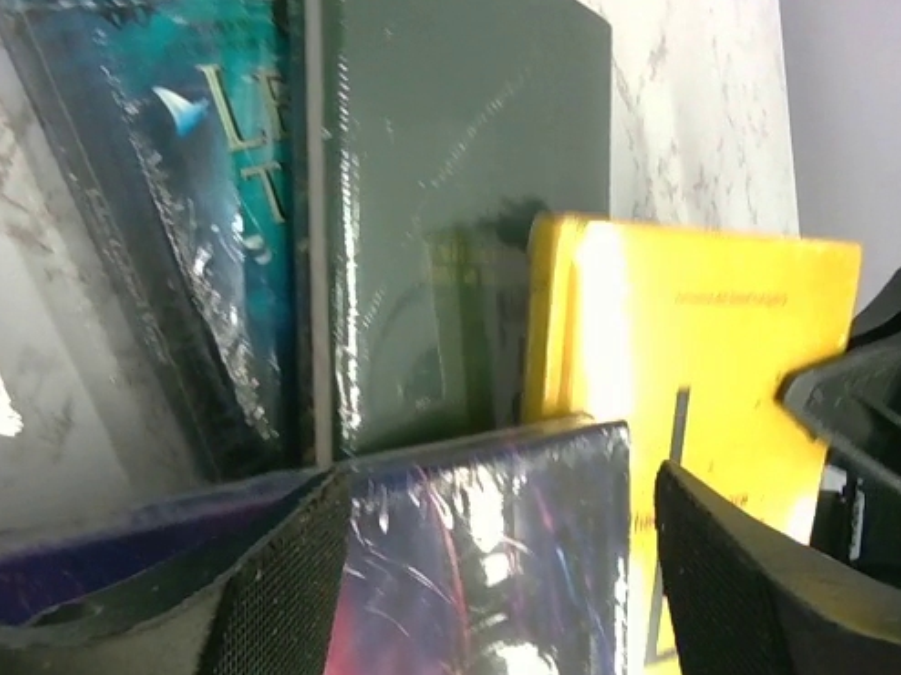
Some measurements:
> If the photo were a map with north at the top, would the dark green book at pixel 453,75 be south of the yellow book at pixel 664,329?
no
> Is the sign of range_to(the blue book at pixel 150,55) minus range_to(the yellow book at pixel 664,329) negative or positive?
negative
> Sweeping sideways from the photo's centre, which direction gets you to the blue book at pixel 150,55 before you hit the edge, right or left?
left
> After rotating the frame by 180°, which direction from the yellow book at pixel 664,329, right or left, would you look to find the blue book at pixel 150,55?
right
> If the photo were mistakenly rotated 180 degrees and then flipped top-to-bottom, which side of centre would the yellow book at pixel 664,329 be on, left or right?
left
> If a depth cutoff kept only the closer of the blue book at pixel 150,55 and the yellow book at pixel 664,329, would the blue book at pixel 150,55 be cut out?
no
